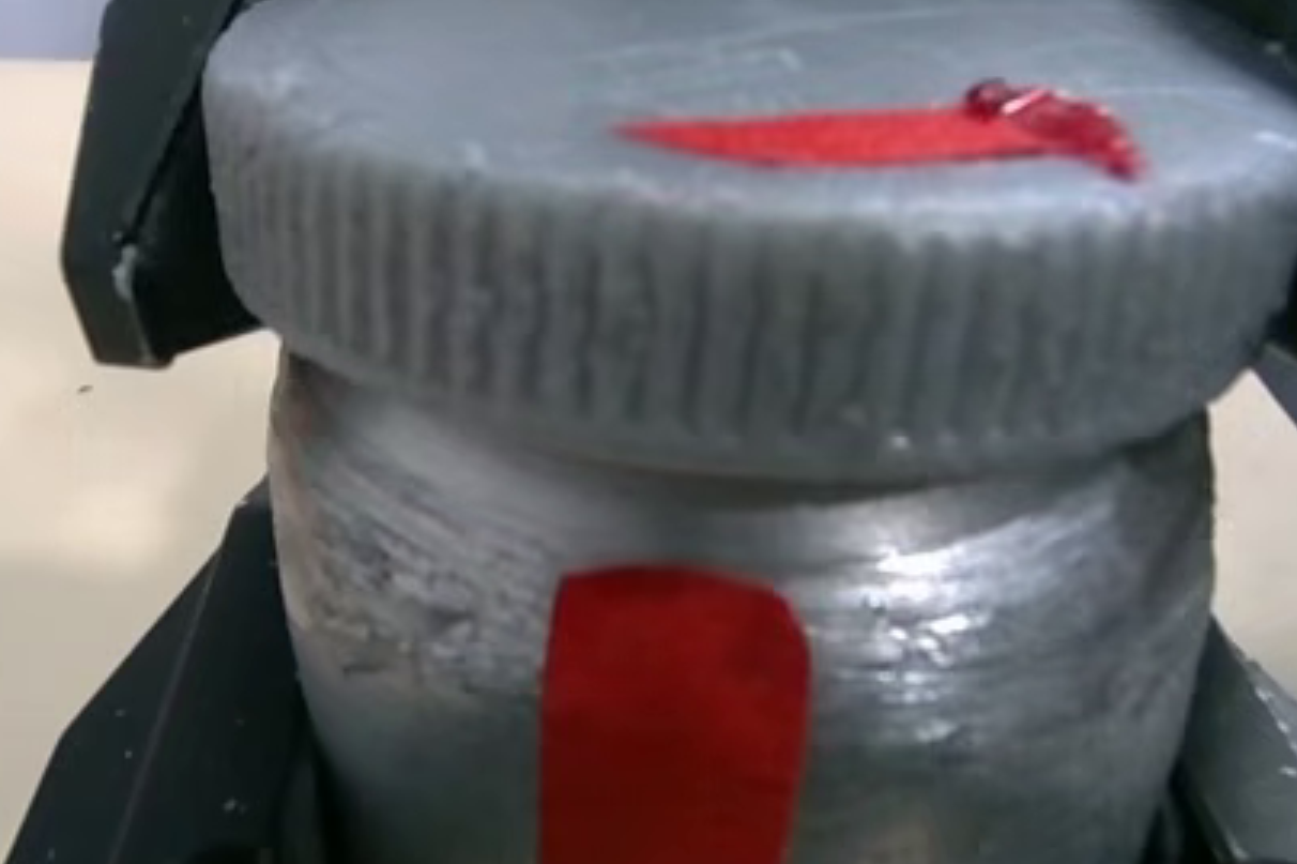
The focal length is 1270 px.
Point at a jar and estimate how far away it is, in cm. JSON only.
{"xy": [733, 740], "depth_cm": 5.4}
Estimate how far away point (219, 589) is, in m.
0.072
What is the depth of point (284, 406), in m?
0.063
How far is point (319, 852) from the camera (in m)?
0.064
